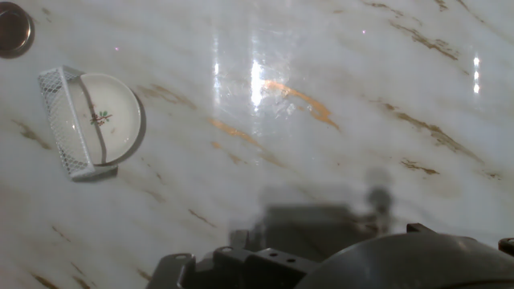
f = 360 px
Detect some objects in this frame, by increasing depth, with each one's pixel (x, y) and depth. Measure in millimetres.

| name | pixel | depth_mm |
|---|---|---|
| white metal mesh rack | [75, 155] | 376 |
| brown metal bowl | [16, 26] | 419 |
| white plate | [108, 111] | 419 |

